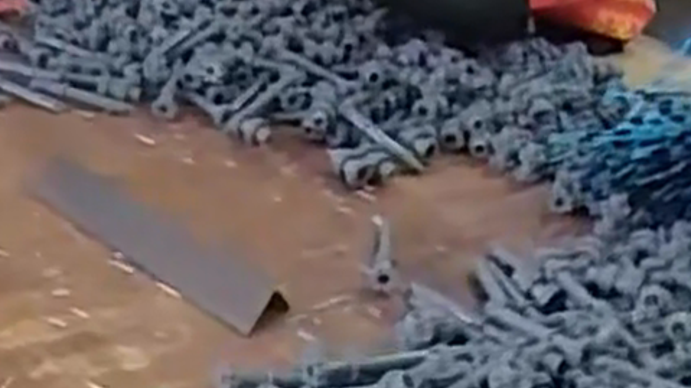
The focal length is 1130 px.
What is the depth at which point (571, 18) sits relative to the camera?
1.413 metres

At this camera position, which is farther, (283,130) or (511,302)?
(283,130)

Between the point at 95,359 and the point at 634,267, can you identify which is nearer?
the point at 95,359

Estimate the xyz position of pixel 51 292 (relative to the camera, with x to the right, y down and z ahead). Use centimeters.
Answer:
(-20.3, 6.8, 76.4)

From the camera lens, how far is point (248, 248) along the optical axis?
846mm

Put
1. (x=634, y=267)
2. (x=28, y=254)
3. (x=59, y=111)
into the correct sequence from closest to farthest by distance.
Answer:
(x=28, y=254), (x=634, y=267), (x=59, y=111)

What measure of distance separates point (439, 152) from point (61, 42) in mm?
411

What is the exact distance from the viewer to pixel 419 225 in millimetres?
974

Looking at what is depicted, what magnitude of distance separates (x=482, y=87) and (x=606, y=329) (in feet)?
1.498

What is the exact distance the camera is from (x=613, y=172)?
1.053m

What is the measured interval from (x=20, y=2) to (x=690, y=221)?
0.727 meters

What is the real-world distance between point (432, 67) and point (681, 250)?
0.352 meters

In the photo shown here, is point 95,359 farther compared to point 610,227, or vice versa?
point 610,227

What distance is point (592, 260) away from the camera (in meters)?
0.890

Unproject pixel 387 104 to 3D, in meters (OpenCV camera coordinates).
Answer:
(0.041, -0.091, 1.145)

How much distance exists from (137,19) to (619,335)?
60.9 centimetres

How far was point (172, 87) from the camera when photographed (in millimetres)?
1097

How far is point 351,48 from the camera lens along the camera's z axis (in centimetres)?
118.3

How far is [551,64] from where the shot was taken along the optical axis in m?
1.322

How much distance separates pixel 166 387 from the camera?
0.702 meters

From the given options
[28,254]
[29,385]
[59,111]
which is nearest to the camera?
[29,385]

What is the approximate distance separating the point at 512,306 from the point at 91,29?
564 mm

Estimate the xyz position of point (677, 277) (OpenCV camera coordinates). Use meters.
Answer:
(0.255, 0.064, 0.912)
